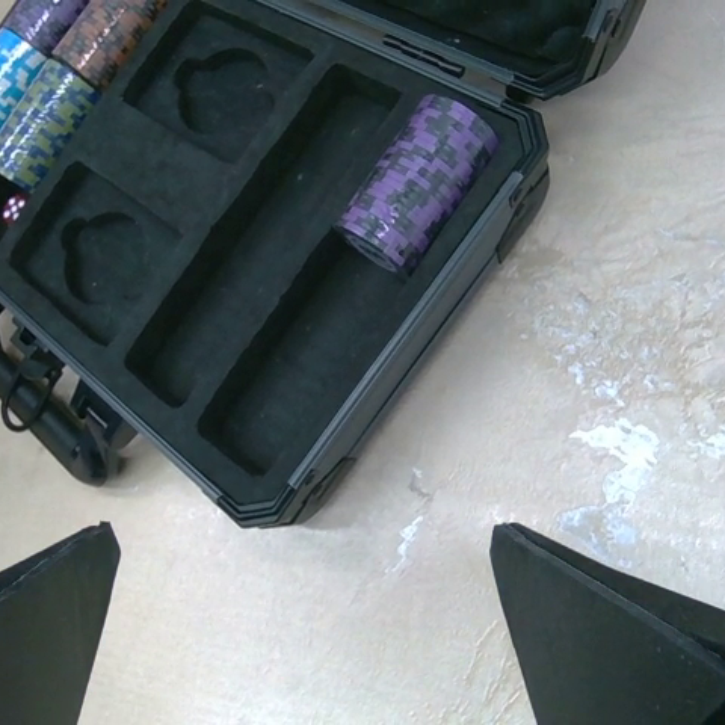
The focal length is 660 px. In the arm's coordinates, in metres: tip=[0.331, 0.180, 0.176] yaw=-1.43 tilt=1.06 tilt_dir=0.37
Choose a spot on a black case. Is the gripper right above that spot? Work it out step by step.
Black case: pixel (180, 283)
Going straight down, the gripper lands at: (443, 544)
Gap right in the picture ≈ -0.106 m
Gap up in the picture ≈ 0.121 m
Picture right, in the arm's axes = (cos(yaw), sin(yaw)) = (cos(-1.43), sin(-1.43)) = (0.140, -0.990)
Picture up, in the arm's axes = (-sin(yaw), cos(yaw)) = (0.990, 0.140)
Move = gap right · picture right + gap up · picture up = -0.106 · (0.140, -0.990) + 0.121 · (0.990, 0.140) = (0.105, 0.122) m
Target = tip + move = (0.331, 0.180) + (0.105, 0.122) = (0.436, 0.302) m
Distance to move = √(0.105² + 0.122²) = 0.161 m
Lined up (within 0.02 m)? 0.161 ≥ 0.02, so no
